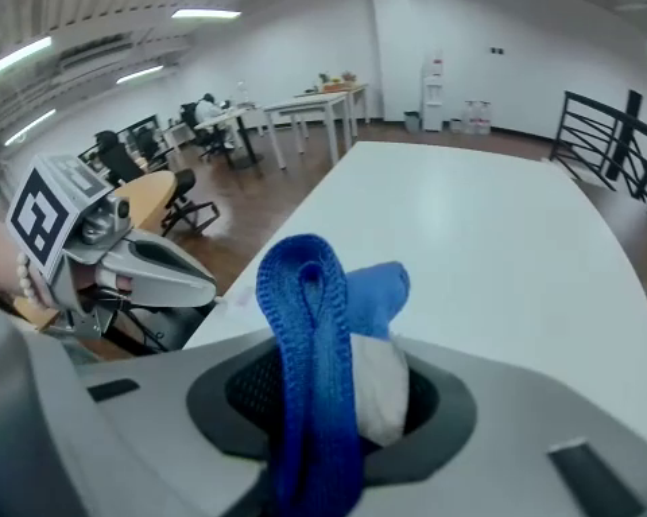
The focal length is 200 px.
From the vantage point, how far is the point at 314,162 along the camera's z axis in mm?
2294

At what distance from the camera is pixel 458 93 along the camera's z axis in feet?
6.33

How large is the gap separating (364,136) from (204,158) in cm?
319.1

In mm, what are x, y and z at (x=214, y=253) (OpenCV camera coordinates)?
(-862, -20, 1527)

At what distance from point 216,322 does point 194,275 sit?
0.08 meters

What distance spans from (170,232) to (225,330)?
88.93 inches

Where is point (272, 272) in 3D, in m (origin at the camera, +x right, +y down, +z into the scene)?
(-0.025, 0.007, 0.098)

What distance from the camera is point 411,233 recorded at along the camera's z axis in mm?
259

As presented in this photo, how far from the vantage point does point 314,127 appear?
3367mm

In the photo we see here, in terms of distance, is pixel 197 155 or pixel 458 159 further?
pixel 197 155

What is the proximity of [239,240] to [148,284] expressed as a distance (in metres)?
1.56

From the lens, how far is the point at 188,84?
11.487ft

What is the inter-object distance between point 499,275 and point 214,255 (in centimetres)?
170.1

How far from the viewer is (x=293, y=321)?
0.296 feet

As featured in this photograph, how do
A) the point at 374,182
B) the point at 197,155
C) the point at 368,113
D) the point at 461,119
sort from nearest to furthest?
1. the point at 374,182
2. the point at 461,119
3. the point at 368,113
4. the point at 197,155

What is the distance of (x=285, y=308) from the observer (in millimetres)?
92

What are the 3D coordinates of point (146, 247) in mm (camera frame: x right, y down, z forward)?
(-170, -5, 162)

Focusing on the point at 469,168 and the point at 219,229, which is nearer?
the point at 469,168

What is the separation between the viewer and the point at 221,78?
10.436ft

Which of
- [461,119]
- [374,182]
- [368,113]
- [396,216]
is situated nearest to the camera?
[396,216]

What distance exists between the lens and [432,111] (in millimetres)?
2202

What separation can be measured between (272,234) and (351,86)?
100.97 inches

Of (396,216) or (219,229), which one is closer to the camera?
(396,216)
